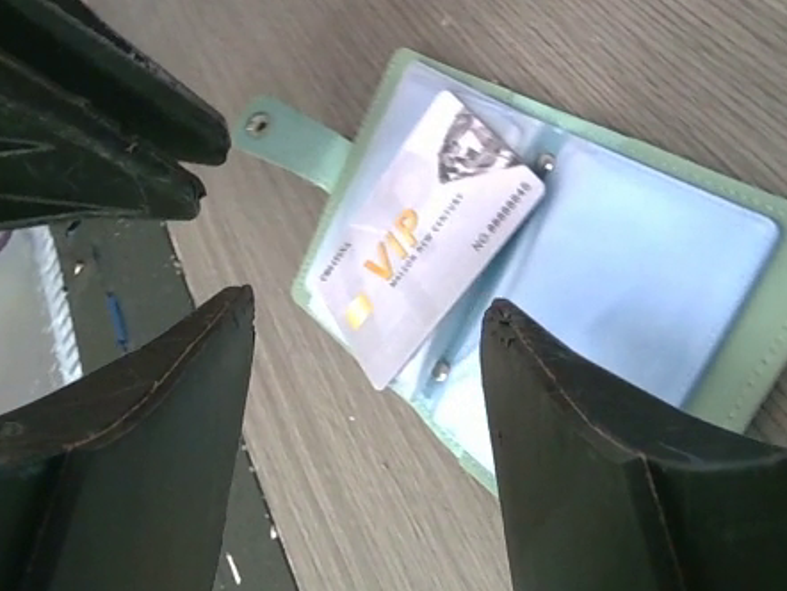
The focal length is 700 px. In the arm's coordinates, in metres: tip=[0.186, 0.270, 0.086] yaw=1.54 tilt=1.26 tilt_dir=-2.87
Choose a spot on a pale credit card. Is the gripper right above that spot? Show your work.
Pale credit card: pixel (454, 193)
Spot straight below the gripper: (537, 336)
Error right in the image ≈ -0.017 m
Error up in the image ≈ 0.043 m
Image right, in the arm's axes = (cos(yaw), sin(yaw)) = (cos(1.54), sin(1.54)) = (0.031, 1.000)
Image up, in the arm's axes = (-sin(yaw), cos(yaw)) = (-1.000, 0.031)
Move = error right · image right + error up · image up = -0.017 · (0.031, 1.000) + 0.043 · (-1.000, 0.031) = (-0.044, -0.016) m
New position = tip + move = (0.186, 0.270) + (-0.044, -0.016) = (0.142, 0.254) m
Distance to move = √((-0.044)² + (-0.016)²) = 0.047 m
Lined up (within 0.02 m)? 0.047 ≥ 0.02, so no
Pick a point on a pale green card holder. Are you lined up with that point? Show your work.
Pale green card holder: pixel (276, 134)
Spot straight below the gripper: (537, 336)
Error right in the image ≈ -0.084 m
Error up in the image ≈ 0.076 m
Image right, in the arm's axes = (cos(yaw), sin(yaw)) = (cos(1.54), sin(1.54)) = (0.031, 1.000)
Image up, in the arm's axes = (-sin(yaw), cos(yaw)) = (-1.000, 0.031)
Move = error right · image right + error up · image up = -0.084 · (0.031, 1.000) + 0.076 · (-1.000, 0.031) = (-0.079, -0.082) m
New position = tip + move = (0.186, 0.270) + (-0.079, -0.082) = (0.107, 0.188) m
Distance to move = √((-0.079)² + (-0.082)²) = 0.114 m
Lined up (within 0.02 m)? 0.114 ≥ 0.02, so no
